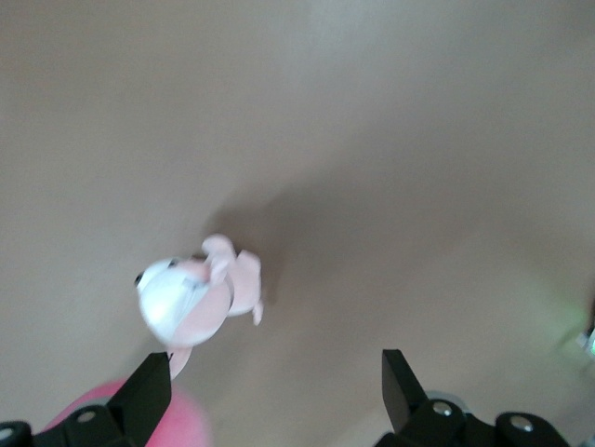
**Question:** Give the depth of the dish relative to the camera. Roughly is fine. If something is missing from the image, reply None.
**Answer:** None

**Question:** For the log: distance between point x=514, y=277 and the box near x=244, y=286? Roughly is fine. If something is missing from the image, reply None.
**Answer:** None

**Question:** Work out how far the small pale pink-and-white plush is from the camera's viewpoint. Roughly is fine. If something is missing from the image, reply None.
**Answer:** ~41 centimeters.

